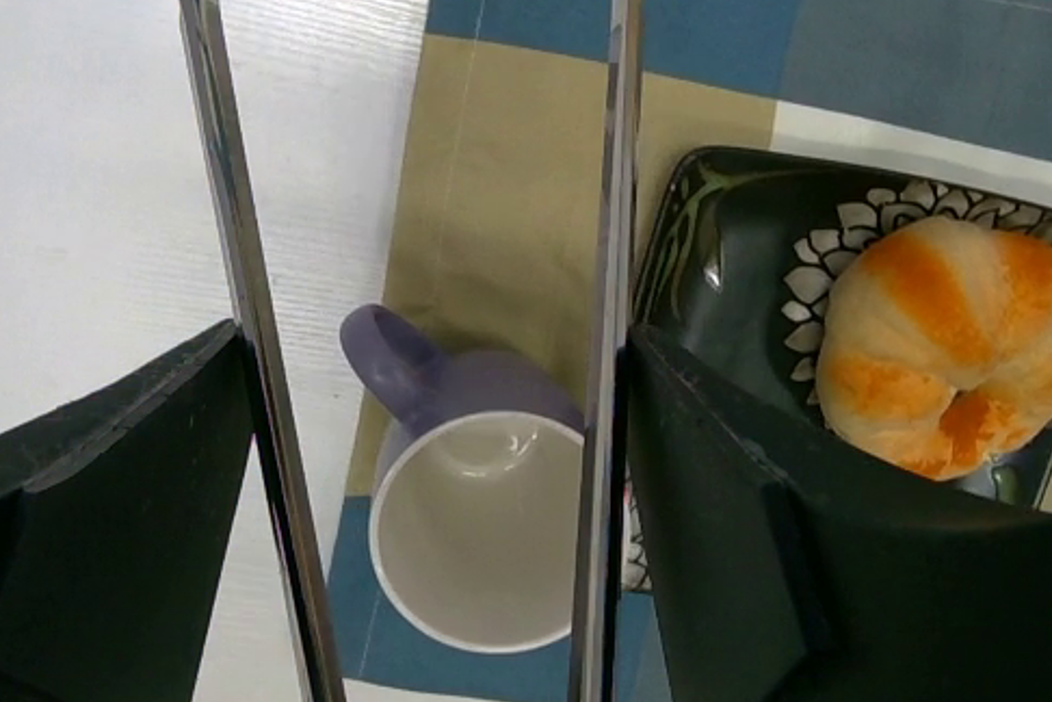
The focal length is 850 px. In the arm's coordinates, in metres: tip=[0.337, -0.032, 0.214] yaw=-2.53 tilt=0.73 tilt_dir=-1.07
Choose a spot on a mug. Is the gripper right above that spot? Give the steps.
Mug: pixel (477, 471)
Spot straight below the gripper: (414, 207)
Gap right in the image: about 0.025 m
Gap up in the image: about -0.112 m
Image right, in the arm's axes = (cos(yaw), sin(yaw)) = (cos(-2.53), sin(-2.53)) = (-0.819, -0.574)
Image up, in the arm's axes = (-sin(yaw), cos(yaw)) = (0.574, -0.819)
Move = gap right * image right + gap up * image up = 0.025 * (-0.819, -0.574) + (-0.112) * (0.574, -0.819) = (-0.085, 0.077) m
New position = tip + move = (0.337, -0.032) + (-0.085, 0.077) = (0.252, 0.045) m
Length of the move = sqrt((-0.085)^2 + 0.077^2) = 0.115 m
Lined up (within 0.02 m)? 0.115 >= 0.02, so no
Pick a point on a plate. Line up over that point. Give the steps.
Plate: pixel (756, 228)
Spot straight below the gripper: (414, 207)
Gap right in the image: about 0.137 m
Gap up in the image: about -0.008 m
Image right, in the arm's axes = (cos(yaw), sin(yaw)) = (cos(-2.53), sin(-2.53)) = (-0.819, -0.574)
Image up, in the arm's axes = (-sin(yaw), cos(yaw)) = (0.574, -0.819)
Move = gap right * image right + gap up * image up = 0.137 * (-0.819, -0.574) + (-0.008) * (0.574, -0.819) = (-0.117, -0.072) m
New position = tip + move = (0.337, -0.032) + (-0.117, -0.072) = (0.220, -0.104) m
Length of the move = sqrt((-0.117)^2 + (-0.072)^2) = 0.137 m
Lined up before the move (within 0.02 m)? 0.137 >= 0.02, so no
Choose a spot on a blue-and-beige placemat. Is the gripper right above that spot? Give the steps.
Blue-and-beige placemat: pixel (819, 22)
Spot straight below the gripper: (414, 207)
Gap right in the image: about 0.162 m
Gap up in the image: about 0.074 m
Image right, in the arm's axes = (cos(yaw), sin(yaw)) = (cos(-2.53), sin(-2.53)) = (-0.819, -0.574)
Image up, in the arm's axes = (-sin(yaw), cos(yaw)) = (0.574, -0.819)
Move = gap right * image right + gap up * image up = 0.162 * (-0.819, -0.574) + 0.074 * (0.574, -0.819) = (-0.090, -0.154) m
New position = tip + move = (0.337, -0.032) + (-0.090, -0.154) = (0.247, -0.186) m
Length of the move = sqrt((-0.090)^2 + (-0.154)^2) = 0.178 m
Lined up (within 0.02 m)? 0.178 >= 0.02, so no
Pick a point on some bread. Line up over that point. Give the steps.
Bread: pixel (964, 336)
Spot straight below the gripper: (414, 207)
Gap right in the image: about 0.195 m
Gap up in the image: about -0.040 m
Image right, in the arm's axes = (cos(yaw), sin(yaw)) = (cos(-2.53), sin(-2.53)) = (-0.819, -0.574)
Image up, in the arm's axes = (-sin(yaw), cos(yaw)) = (0.574, -0.819)
Move = gap right * image right + gap up * image up = 0.195 * (-0.819, -0.574) + (-0.040) * (0.574, -0.819) = (-0.183, -0.079) m
New position = tip + move = (0.337, -0.032) + (-0.183, -0.079) = (0.154, -0.111) m
Length of the move = sqrt((-0.183)^2 + (-0.079)^2) = 0.199 m
Lined up before the move (within 0.02 m)? 0.199 >= 0.02, so no
